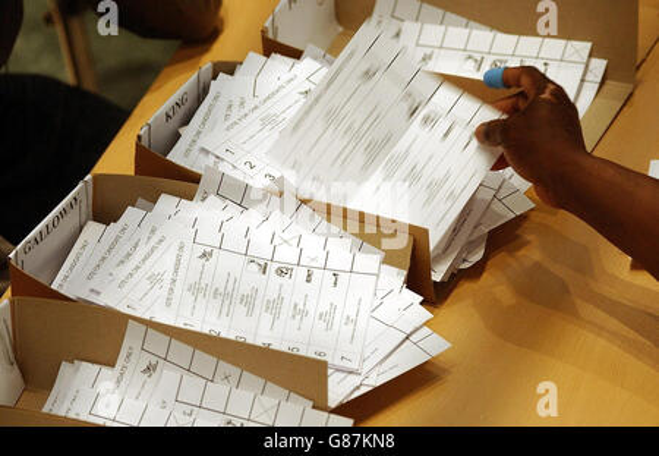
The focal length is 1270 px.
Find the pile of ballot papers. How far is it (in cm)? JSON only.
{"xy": [257, 280], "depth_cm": 125.2}
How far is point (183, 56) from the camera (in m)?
1.579
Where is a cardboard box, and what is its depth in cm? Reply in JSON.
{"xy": [109, 210], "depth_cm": 134.0}
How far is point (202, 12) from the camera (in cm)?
155.0
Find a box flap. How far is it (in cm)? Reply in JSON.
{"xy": [53, 238], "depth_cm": 129.1}
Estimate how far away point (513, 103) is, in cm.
130.4
